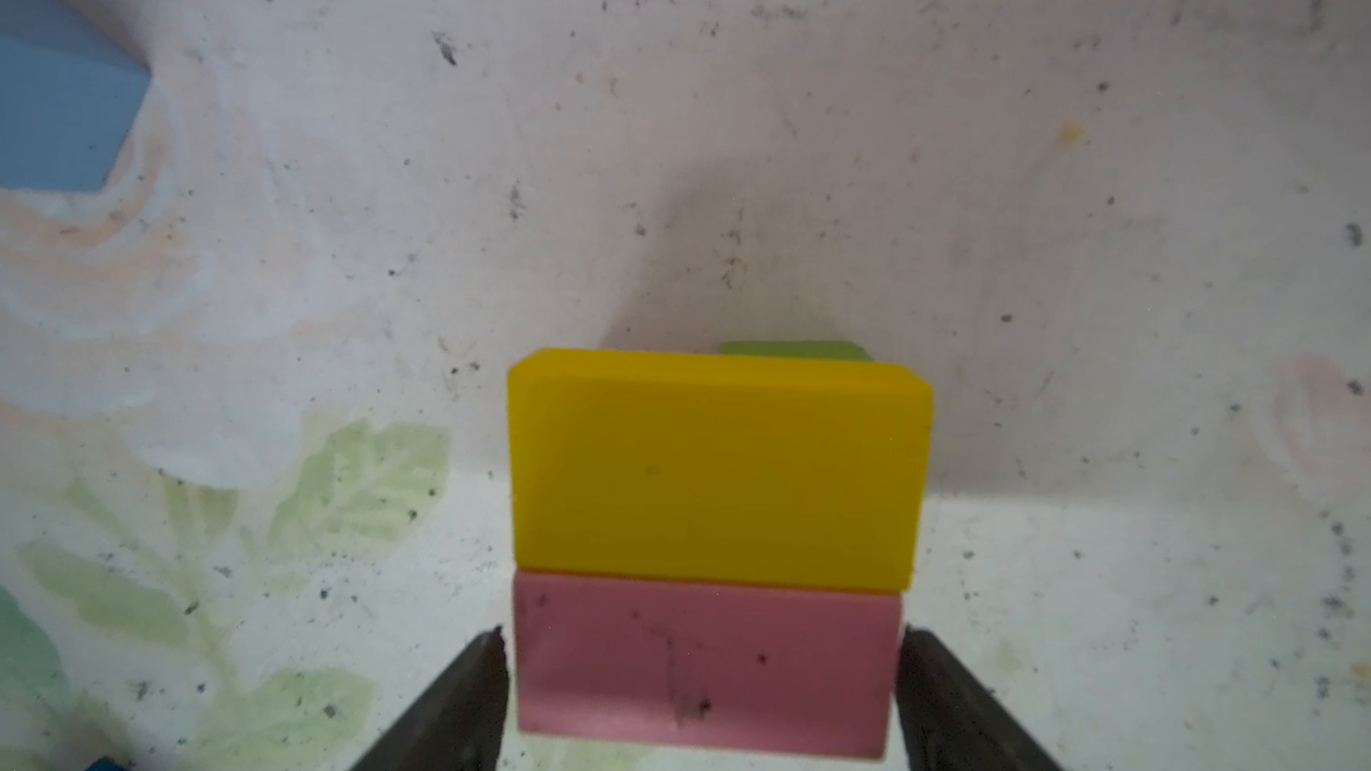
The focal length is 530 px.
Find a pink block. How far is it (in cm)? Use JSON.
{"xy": [646, 661], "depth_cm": 8.4}
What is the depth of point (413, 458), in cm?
12.7
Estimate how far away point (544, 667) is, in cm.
8.5
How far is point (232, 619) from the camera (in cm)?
13.9
